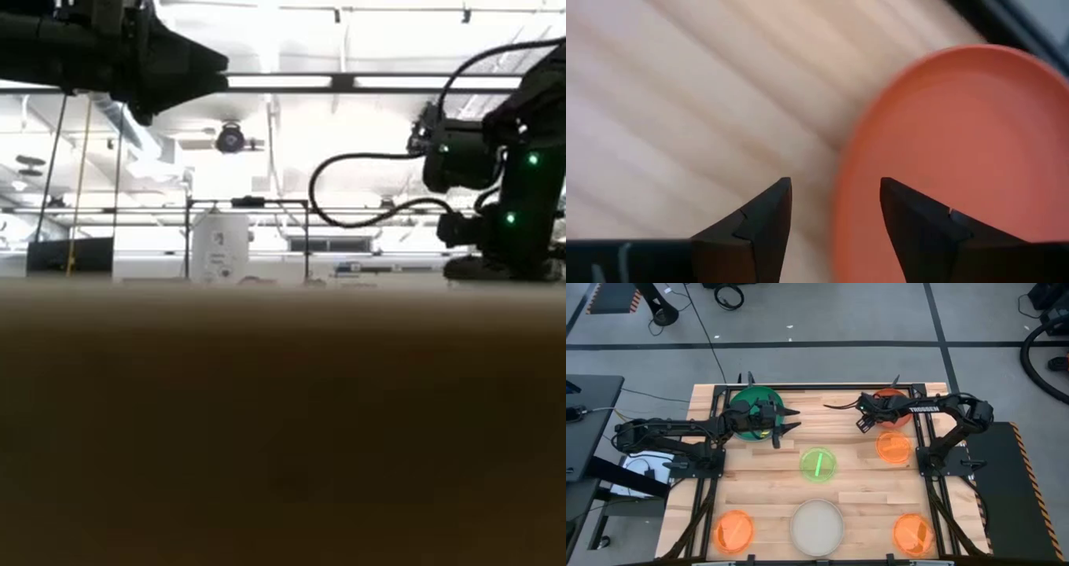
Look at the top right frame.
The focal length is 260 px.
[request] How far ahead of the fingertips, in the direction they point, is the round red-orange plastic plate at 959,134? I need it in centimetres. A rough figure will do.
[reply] 7 centimetres
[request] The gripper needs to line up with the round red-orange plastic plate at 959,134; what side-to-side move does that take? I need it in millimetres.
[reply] Right: 86 millimetres
